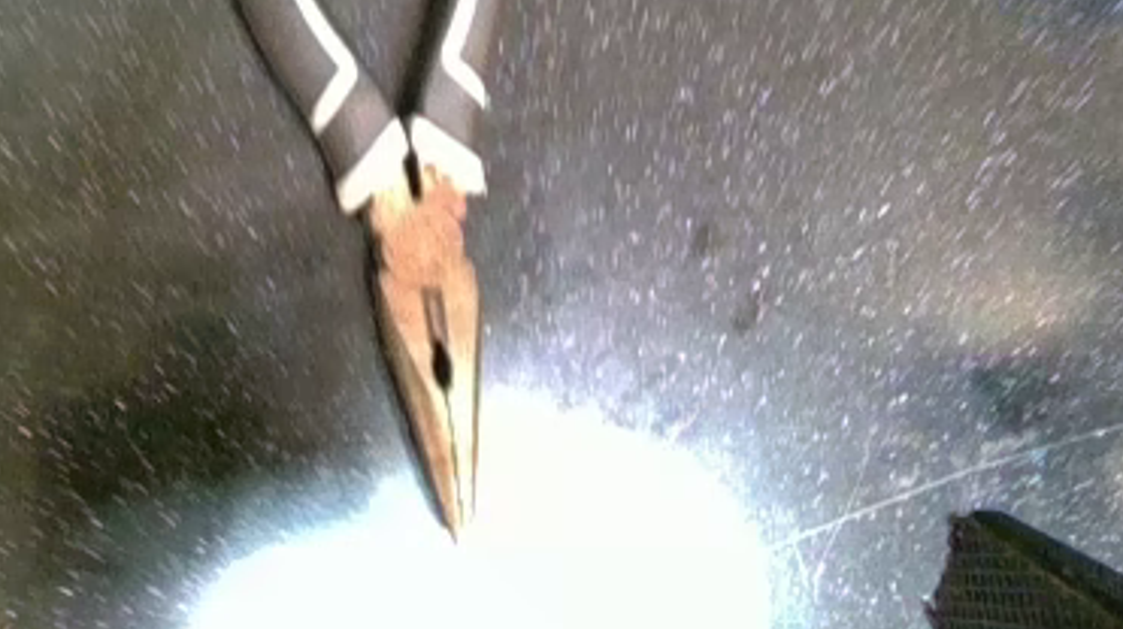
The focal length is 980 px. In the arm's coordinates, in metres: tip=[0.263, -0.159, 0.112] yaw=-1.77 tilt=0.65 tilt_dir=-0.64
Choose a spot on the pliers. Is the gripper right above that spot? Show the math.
Pliers: pixel (410, 170)
Where the gripper would land: (320, 456)
Error right in the image ~ 0.015 m
Error up in the image ~ 0.056 m
Image right, in the arm's axes = (cos(yaw), sin(yaw)) = (cos(-1.77), sin(-1.77)) = (-0.198, -0.980)
Image up, in the arm's axes = (-sin(yaw), cos(yaw)) = (0.980, -0.198)
Move = error right * image right + error up * image up = 0.015 * (-0.198, -0.980) + 0.056 * (0.980, -0.198) = (0.052, -0.026) m
New position = tip + move = (0.263, -0.159) + (0.052, -0.026) = (0.315, -0.185) m
Distance to move = sqrt(0.052**2 + (-0.026)**2) = 0.058 m
Lined up (within 0.02 m)? 0.058 >= 0.02, so no
